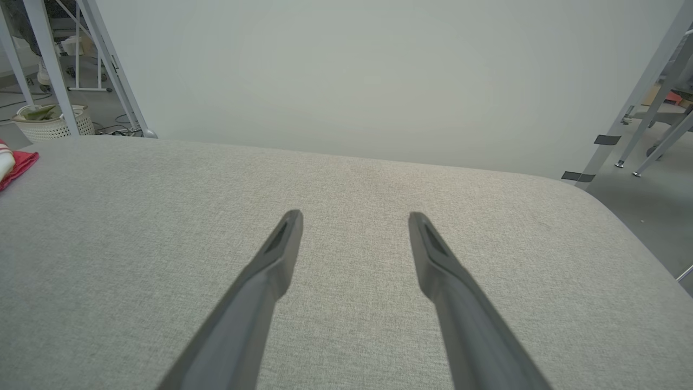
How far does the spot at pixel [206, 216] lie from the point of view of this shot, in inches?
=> 12.3 in.
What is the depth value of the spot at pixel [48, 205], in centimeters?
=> Roughly 32.3 cm.
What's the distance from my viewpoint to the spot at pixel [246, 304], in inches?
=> Roughly 2.7 in.
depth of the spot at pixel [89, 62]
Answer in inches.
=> Its depth is about 77.7 in.
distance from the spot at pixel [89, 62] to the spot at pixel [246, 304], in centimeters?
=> Approximately 294.2 cm.
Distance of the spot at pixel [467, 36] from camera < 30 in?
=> Yes
